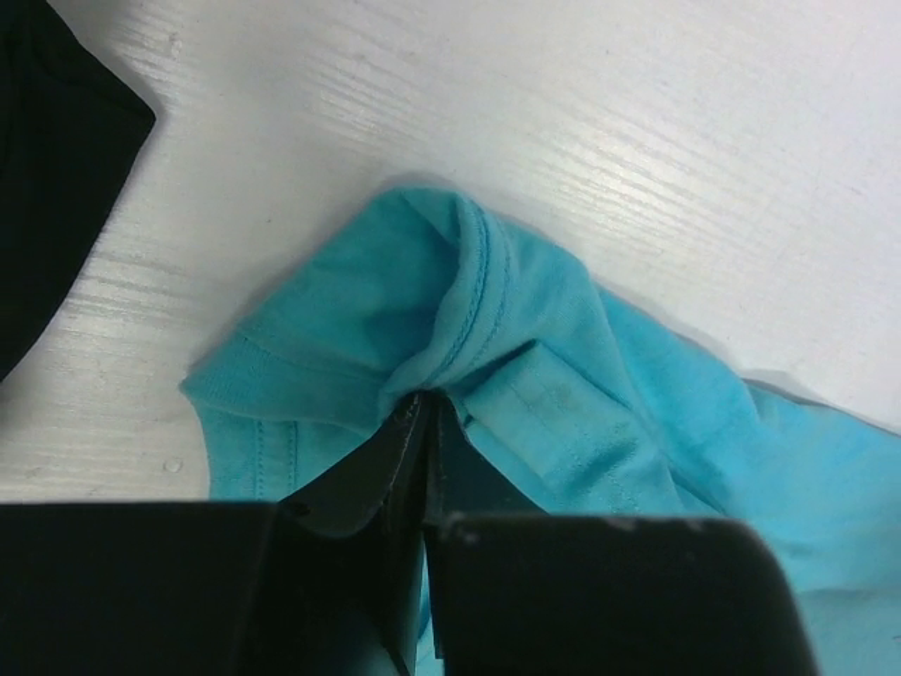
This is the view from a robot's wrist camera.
Do I correct left or right to get aligned with the turquoise cloth at 599,411?

The side of the gripper that the turquoise cloth at 599,411 is on is the right.

how far from the black cloth at 73,126 are the gripper tips right now

From the fingertips, the distance to the black cloth at 73,126 comes to 9.8 cm.

Tell me how much farther the gripper must advance to line up with the turquoise cloth at 599,411.

The remaining forward travel before the fingers are even with the turquoise cloth at 599,411 is 0.8 cm.

